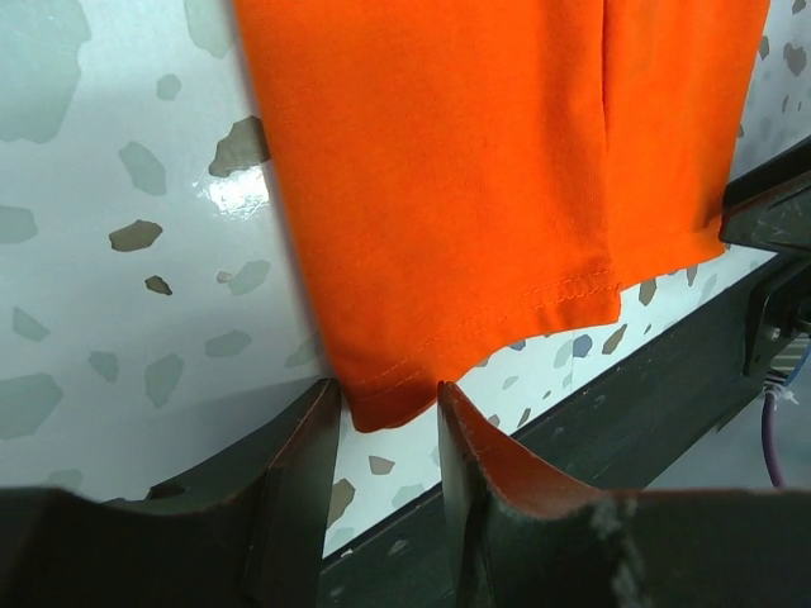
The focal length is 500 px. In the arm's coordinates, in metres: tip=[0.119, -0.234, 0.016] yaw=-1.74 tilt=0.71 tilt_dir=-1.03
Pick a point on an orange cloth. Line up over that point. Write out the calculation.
Orange cloth: pixel (449, 170)
Going straight down, the gripper lands at: (384, 388)
Offset right in the picture ≈ 0.024 m
Offset up in the picture ≈ 0.061 m
Picture right, in the arm's axes = (cos(yaw), sin(yaw)) = (cos(-1.74), sin(-1.74)) = (-0.168, -0.986)
Picture up, in the arm's axes = (-sin(yaw), cos(yaw)) = (0.986, -0.168)
Move = offset right · picture right + offset up · picture up = 0.024 · (-0.168, -0.986) + 0.061 · (0.986, -0.168) = (0.056, -0.034) m
Target = tip + move = (0.119, -0.234) + (0.056, -0.034) = (0.175, -0.268) m
Length of the move = √(0.056² + (-0.034)²) = 0.066 m
Lined up before the move (within 0.02 m)? 0.066 ≥ 0.02, so no
